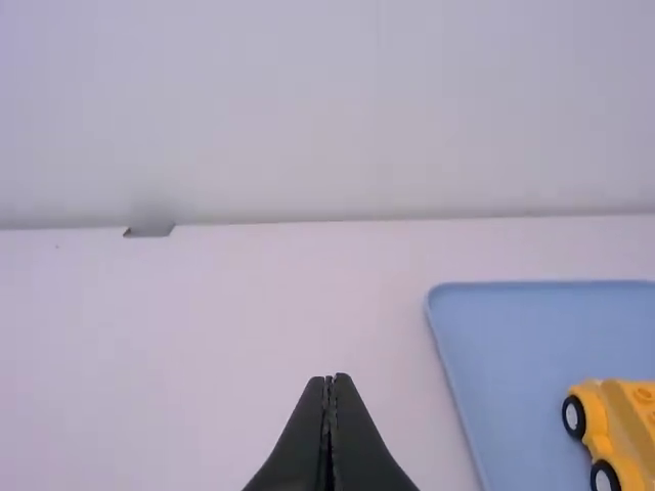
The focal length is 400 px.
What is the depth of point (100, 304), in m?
0.424
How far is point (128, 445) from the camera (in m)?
0.287
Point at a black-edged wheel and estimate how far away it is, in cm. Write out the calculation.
Pixel: (574, 418)
Endpoints: (574, 395), (574, 437)
Apparent span = 437 - 395 = 42 px
Real span ~ 2.9 cm
Depth = focal length * real span / apparent span = 400 * 2.9 / 42 = 27.6 cm
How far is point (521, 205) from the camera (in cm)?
59.3
